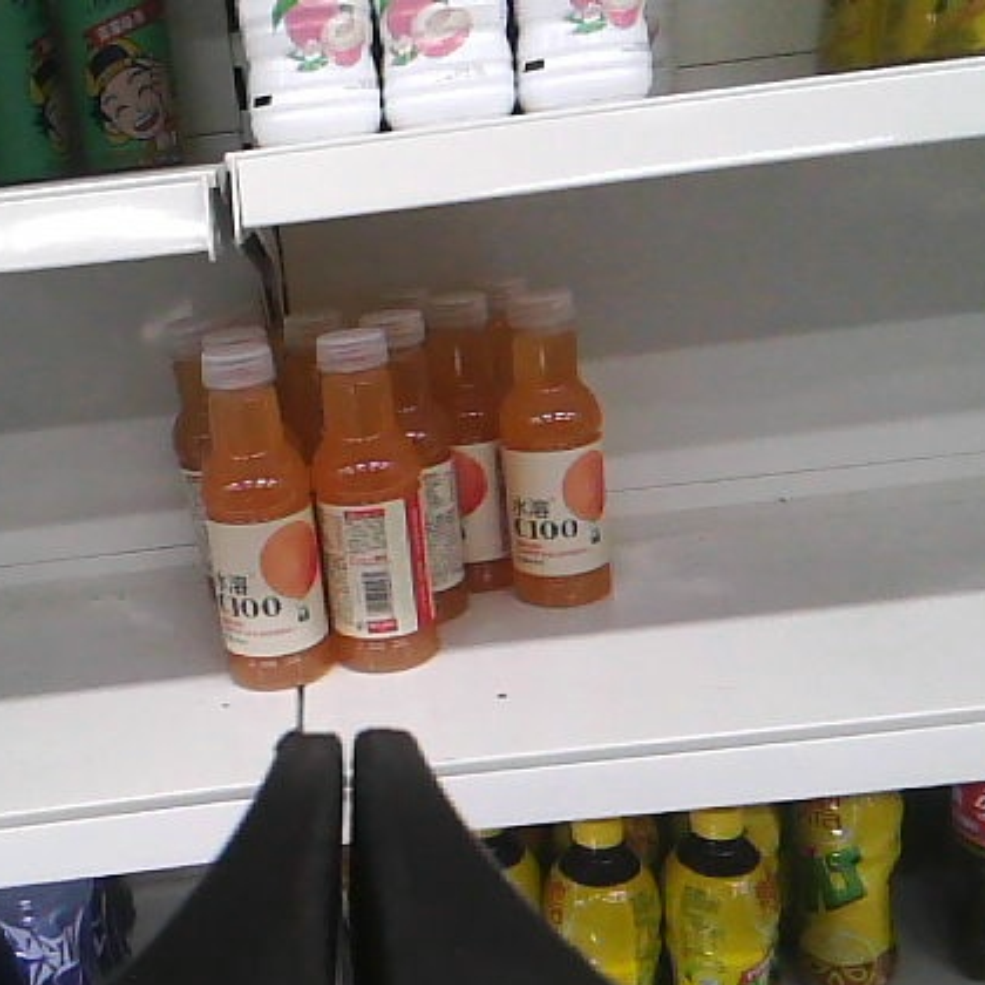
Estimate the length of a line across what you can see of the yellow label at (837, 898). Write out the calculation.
Actual size ~ 5.6 cm
Edge pixels: (800, 898), (890, 898)
Size in the image = 890 - 800 = 90 px
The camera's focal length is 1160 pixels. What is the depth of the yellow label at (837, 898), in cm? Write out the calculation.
Depth = focal length * actual size / size in the image = 1160 * 5.6 / 90 = 72.2 cm
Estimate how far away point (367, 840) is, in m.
0.10
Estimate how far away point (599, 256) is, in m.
0.83
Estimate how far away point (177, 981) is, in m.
0.07
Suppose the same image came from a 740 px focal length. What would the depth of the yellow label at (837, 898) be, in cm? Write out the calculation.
Depth = focal length * actual size / size in the image = 740 * 5.6 / 90 = 46.0 cm
